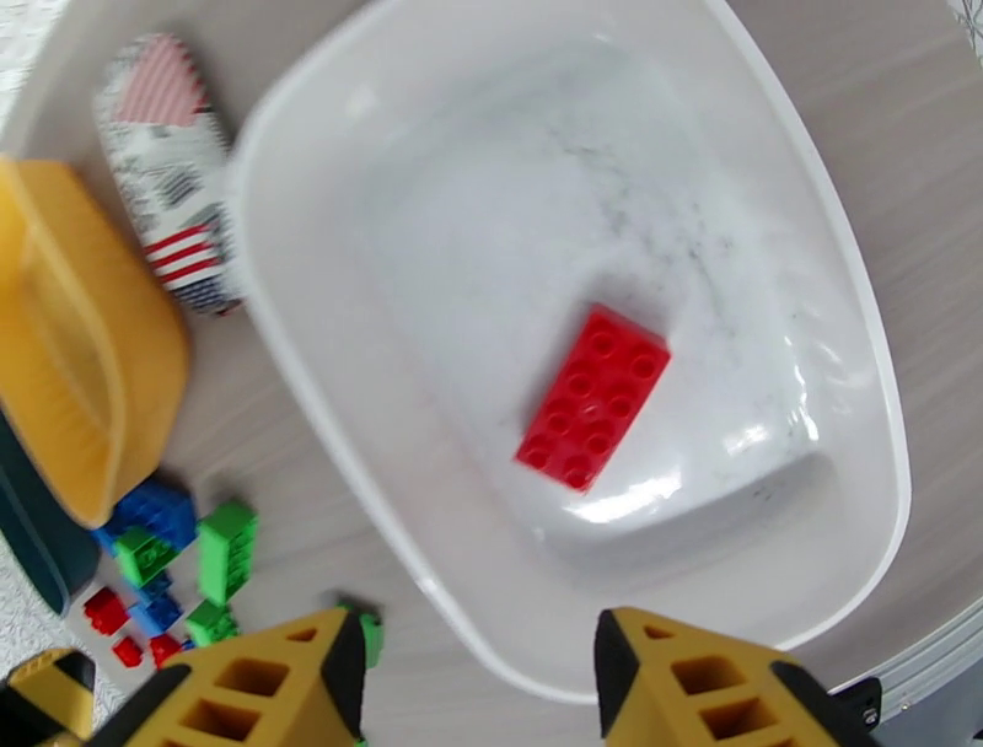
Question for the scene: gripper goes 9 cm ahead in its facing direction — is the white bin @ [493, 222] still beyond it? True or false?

True.

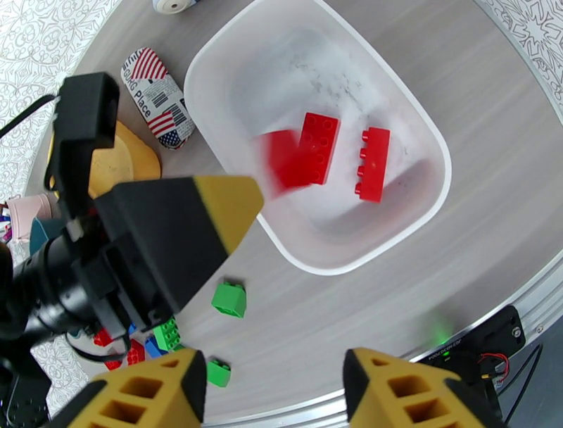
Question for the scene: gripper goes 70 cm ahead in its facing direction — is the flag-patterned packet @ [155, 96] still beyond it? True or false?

False.

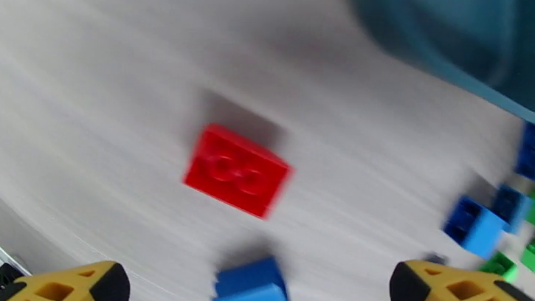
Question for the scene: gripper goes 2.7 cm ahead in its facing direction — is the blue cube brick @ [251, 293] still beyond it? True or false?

True.

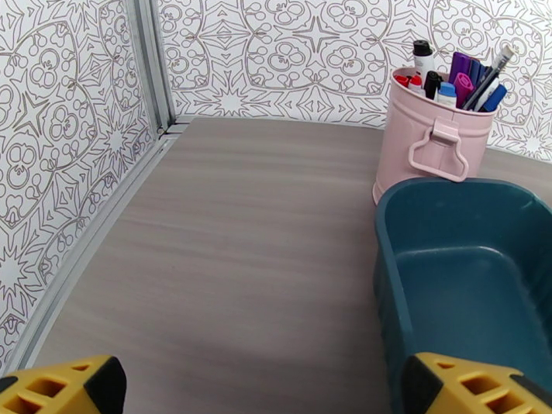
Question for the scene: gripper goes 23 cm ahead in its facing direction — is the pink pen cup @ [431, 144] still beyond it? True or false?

False.

